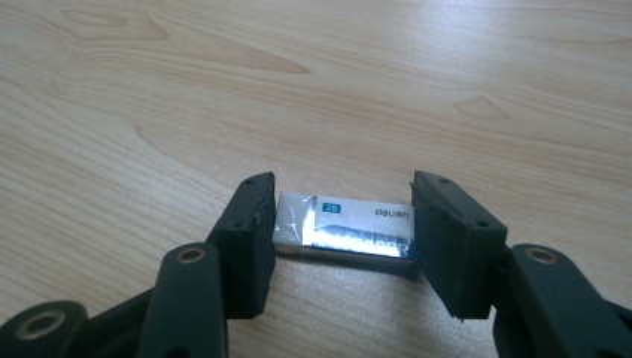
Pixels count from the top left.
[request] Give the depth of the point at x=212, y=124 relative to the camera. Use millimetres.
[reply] 132
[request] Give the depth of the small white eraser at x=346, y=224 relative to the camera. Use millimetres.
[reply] 93
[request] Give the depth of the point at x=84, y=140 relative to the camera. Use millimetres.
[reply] 129
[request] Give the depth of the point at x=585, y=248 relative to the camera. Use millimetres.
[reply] 107
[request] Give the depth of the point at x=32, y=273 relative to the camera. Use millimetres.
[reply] 106
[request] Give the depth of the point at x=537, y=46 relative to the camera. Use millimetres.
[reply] 148
